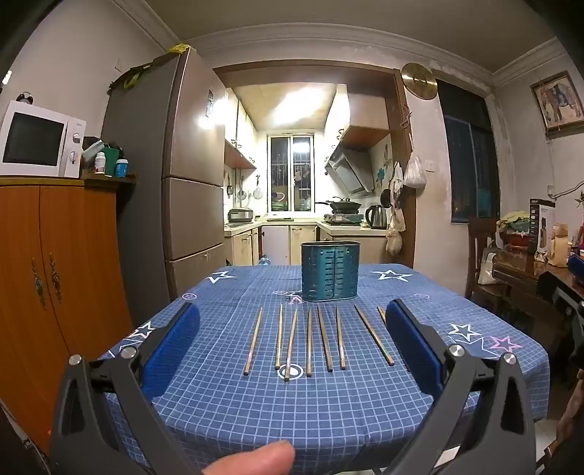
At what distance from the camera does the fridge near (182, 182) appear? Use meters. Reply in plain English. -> That's 0.87 m.
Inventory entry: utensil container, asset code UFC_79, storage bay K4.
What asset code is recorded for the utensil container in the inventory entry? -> The asset code is UFC_79.
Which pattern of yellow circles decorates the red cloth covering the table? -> The cloth is not red with yellow circles; it is blue with a checked pattern and stars.
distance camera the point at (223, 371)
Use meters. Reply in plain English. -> 0.27 m or so.
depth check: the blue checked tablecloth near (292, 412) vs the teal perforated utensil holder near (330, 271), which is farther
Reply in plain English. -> Looks like the teal perforated utensil holder.
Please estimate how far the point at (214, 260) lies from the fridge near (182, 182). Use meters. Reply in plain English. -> I'd say 0.50 m.
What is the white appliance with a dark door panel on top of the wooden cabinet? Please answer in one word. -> Microwave
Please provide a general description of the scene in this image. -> The image shows a domestic interior in which a table covered with a patterned cloth holds several chopsticks and a perforated container. A tall refrigerator and a wooden cabinet stand to the left, and a kitchen with a window is visible through an opening behind the table. Parts of a black gripper with blue pads appear in the foreground.
